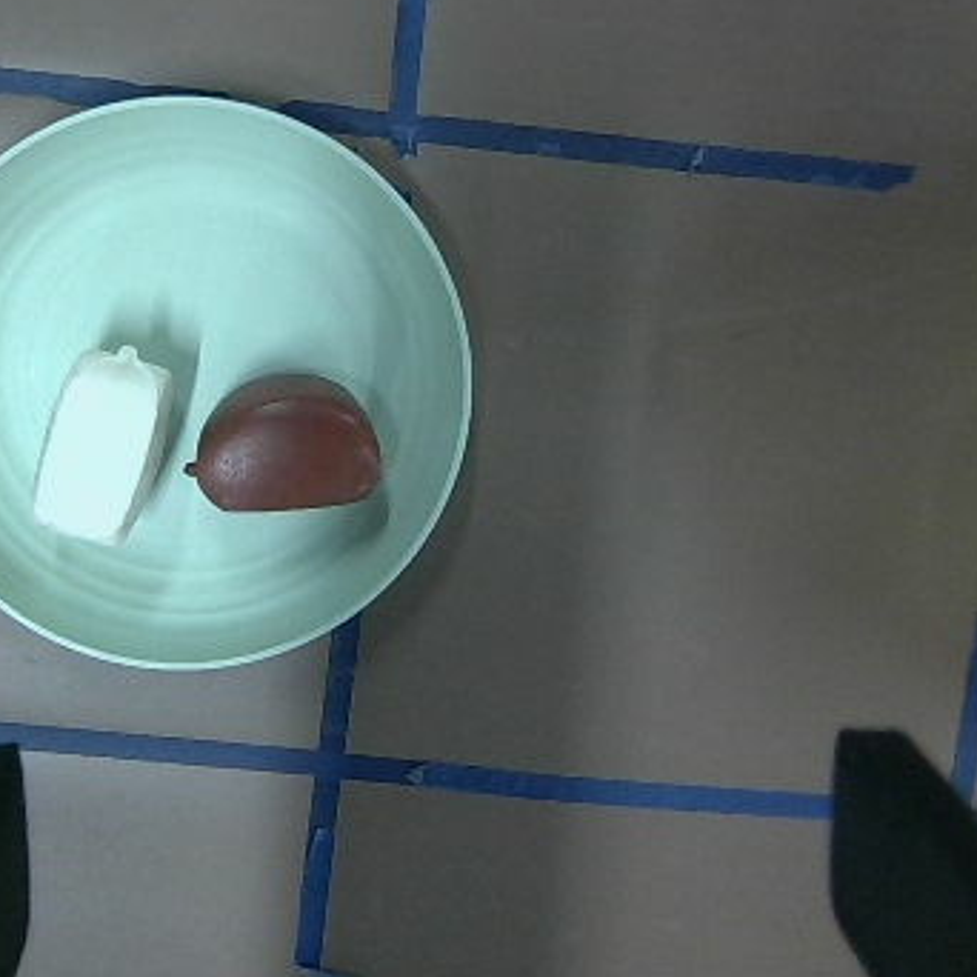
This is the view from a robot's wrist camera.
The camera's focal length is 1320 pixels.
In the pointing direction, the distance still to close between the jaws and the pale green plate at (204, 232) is 32.2 cm.
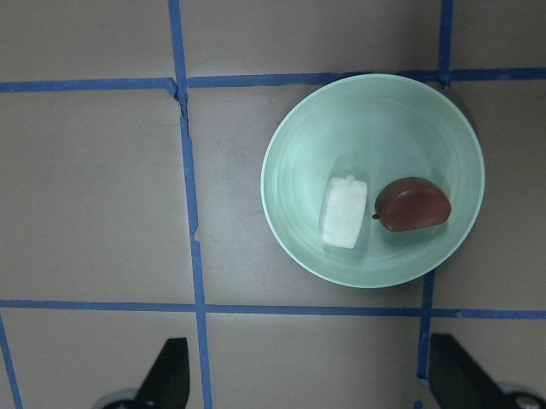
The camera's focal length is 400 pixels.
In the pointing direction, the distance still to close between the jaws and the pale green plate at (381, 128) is 22.1 cm.
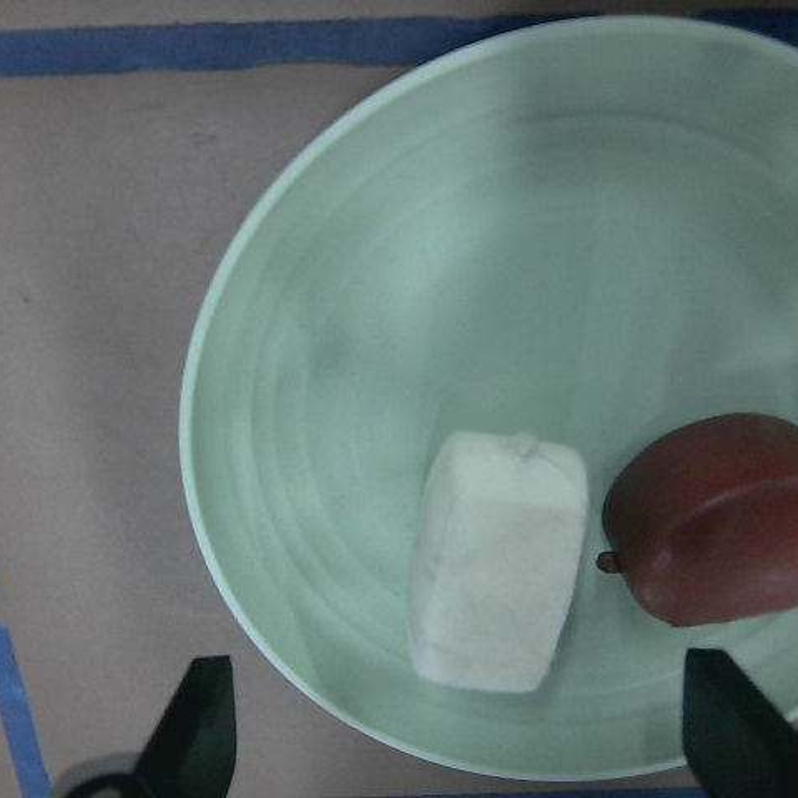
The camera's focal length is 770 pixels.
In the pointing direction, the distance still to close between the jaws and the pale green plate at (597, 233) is 4.0 cm.
